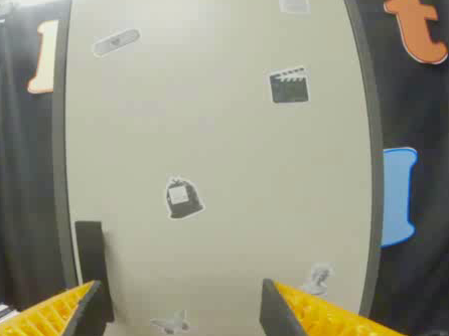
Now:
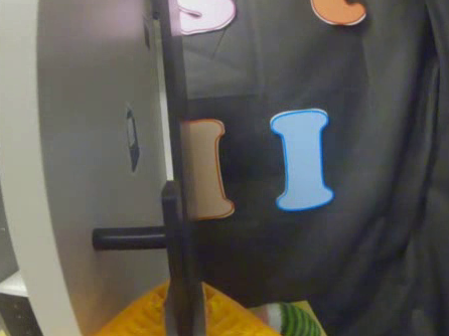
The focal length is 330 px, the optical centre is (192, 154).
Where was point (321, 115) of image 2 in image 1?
[412, 153]
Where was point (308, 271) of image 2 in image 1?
[382, 303]
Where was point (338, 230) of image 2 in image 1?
[417, 263]
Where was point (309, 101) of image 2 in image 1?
[402, 138]
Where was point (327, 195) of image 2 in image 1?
[410, 230]
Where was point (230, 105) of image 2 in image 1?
hidden
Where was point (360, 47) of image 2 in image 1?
[443, 87]
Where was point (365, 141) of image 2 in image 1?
[445, 177]
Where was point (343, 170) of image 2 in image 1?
[425, 206]
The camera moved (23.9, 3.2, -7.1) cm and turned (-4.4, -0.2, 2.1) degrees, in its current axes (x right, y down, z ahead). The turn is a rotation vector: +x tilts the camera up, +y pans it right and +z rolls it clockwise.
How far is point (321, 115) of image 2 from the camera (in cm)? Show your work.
Match in image 1: (412, 153)
Lens distortion: too large to triangulate
Depth ~ 79.0 cm
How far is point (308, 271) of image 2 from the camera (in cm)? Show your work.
Match in image 1: (382, 303)
Lens distortion: too large to triangulate
Depth ~ 85.1 cm
